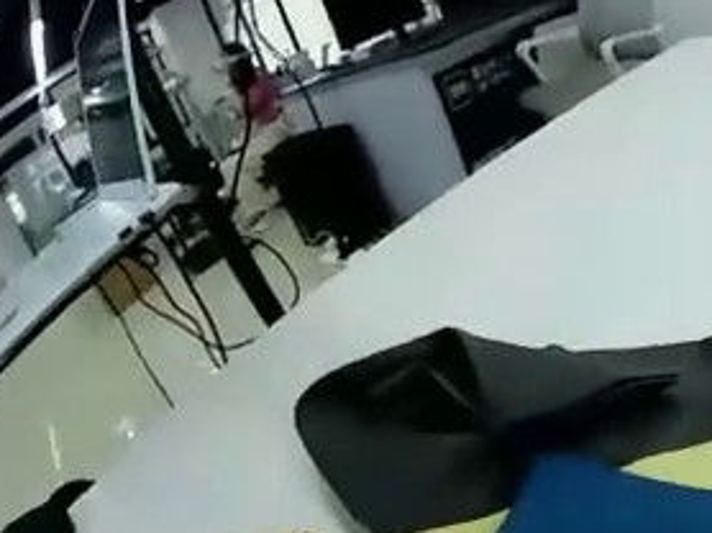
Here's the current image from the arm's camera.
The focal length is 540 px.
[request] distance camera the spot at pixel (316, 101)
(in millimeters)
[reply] Approx. 2508 mm
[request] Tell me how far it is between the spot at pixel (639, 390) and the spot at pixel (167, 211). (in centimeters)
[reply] Approx. 42.5 cm
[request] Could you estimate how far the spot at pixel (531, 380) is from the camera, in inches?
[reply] Approx. 9.2 in
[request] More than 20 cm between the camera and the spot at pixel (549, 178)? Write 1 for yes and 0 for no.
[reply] 1
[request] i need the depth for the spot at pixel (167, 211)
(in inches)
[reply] Approx. 19.2 in
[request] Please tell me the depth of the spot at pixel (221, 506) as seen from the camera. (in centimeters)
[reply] Approx. 29.6 cm
